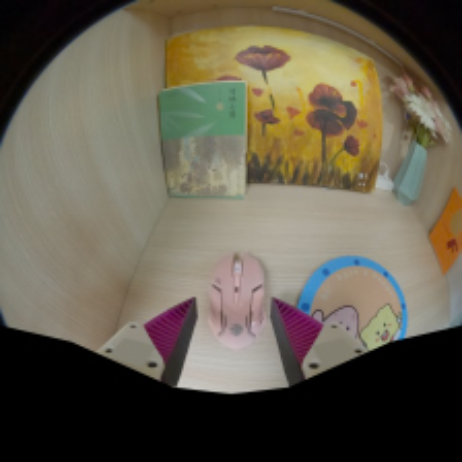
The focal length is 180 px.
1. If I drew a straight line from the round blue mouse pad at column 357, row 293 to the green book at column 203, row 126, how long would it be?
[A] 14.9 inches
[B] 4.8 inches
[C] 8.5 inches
[A]
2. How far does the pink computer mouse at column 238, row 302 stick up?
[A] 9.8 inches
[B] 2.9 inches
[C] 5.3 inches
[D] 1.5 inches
[D]
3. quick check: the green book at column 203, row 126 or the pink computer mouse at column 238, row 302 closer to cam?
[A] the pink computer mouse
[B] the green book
[A]
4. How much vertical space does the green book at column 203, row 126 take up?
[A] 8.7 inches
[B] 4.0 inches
[A]
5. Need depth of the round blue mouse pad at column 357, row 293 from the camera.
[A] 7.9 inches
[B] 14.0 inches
[A]
